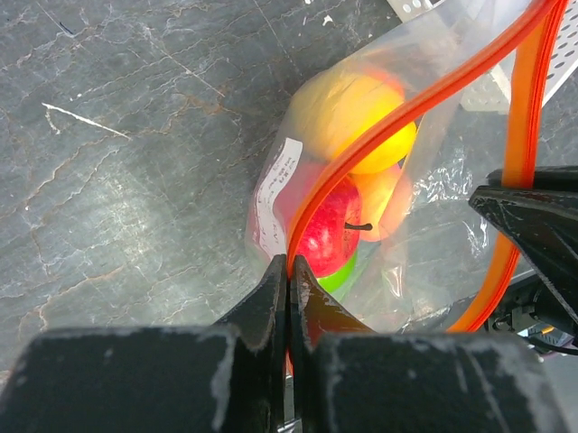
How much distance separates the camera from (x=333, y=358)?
0.106 ft

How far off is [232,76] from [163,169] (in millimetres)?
103

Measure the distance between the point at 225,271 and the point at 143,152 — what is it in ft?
0.44

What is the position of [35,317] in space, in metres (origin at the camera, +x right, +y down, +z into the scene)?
(-0.229, 0.091, 0.309)

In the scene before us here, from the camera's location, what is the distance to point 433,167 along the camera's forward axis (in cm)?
39.5

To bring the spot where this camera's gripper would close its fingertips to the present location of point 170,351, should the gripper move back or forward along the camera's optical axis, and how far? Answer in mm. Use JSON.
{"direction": "back", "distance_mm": 117}

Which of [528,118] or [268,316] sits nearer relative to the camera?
[268,316]

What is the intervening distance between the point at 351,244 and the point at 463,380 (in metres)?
0.21

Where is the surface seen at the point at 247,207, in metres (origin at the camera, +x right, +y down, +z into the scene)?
(-0.046, -0.009, 0.343)

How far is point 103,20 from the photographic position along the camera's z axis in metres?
0.28

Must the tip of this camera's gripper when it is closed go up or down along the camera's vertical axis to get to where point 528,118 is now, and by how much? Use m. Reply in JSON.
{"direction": "up", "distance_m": 0.057}

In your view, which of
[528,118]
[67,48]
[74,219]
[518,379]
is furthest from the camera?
[74,219]

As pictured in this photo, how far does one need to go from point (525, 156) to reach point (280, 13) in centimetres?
25.4

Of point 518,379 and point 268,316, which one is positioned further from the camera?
point 268,316

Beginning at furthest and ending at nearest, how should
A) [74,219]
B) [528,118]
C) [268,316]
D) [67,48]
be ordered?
1. [74,219]
2. [67,48]
3. [528,118]
4. [268,316]

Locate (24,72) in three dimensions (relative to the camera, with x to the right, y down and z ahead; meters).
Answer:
(-0.209, -0.111, 0.270)

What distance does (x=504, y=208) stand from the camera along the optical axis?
0.519 feet

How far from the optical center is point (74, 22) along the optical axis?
27.2cm

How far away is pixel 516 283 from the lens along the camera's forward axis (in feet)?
1.54

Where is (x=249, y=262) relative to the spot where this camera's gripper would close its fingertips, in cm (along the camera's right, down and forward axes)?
(-4.3, 2.8, 20.7)

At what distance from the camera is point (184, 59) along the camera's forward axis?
30.0 centimetres

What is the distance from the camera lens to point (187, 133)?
1.027 feet

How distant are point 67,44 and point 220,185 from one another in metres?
0.16

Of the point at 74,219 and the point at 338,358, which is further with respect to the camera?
the point at 74,219

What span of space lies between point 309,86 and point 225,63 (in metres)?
0.08

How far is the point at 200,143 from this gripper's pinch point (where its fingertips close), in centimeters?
20.6

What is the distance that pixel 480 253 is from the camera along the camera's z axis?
0.44m
